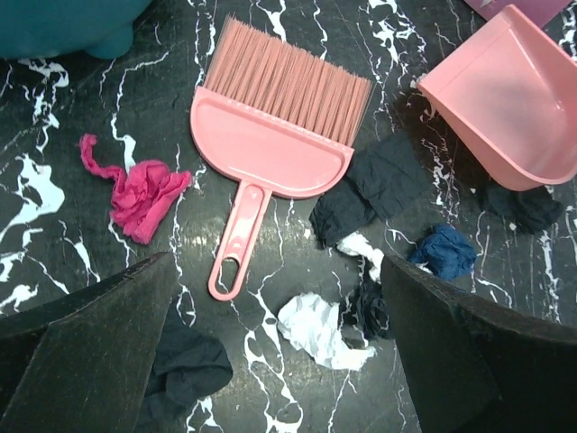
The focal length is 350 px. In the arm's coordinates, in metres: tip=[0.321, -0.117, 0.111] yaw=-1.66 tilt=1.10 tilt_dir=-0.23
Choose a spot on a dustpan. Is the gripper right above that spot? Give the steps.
Dustpan: pixel (503, 90)
Going straight down, the gripper lands at: (242, 272)
Error right in the image ≈ 0.216 m
Error up in the image ≈ 0.156 m
Image right, in the arm's axes = (cos(yaw), sin(yaw)) = (cos(-1.66), sin(-1.66)) = (-0.089, -0.996)
Image up, in the arm's axes = (-sin(yaw), cos(yaw)) = (0.996, -0.089)
Move = error right * image right + error up * image up = 0.216 * (-0.089, -0.996) + 0.156 * (0.996, -0.089) = (0.136, -0.229) m
New position = tip + move = (0.321, -0.117) + (0.136, -0.229) = (0.457, -0.346) m
Distance to move = sqrt(0.136^2 + (-0.229)^2) = 0.266 m
Lined up (within 0.02 m)? 0.266 >= 0.02, so no
